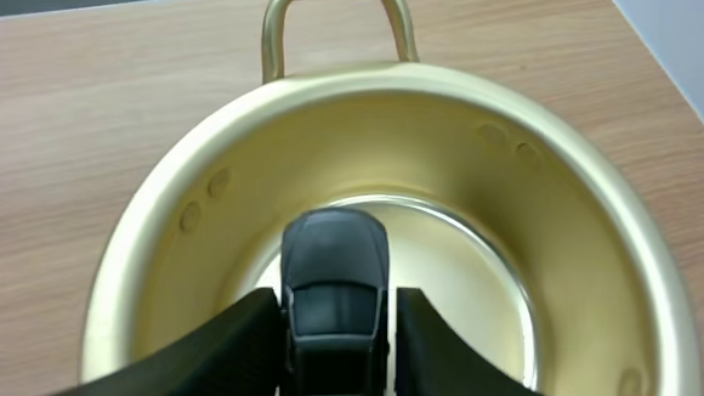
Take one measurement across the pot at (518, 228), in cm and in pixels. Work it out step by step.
Physical span ≈ 14.5 cm
Opposite edges: (158, 165), (661, 240)
Span in pixels = √((661 - 158)² + (240 - 165)²) = 509 px
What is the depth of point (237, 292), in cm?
17.9
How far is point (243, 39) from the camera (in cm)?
25.6
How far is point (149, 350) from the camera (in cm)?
12.4
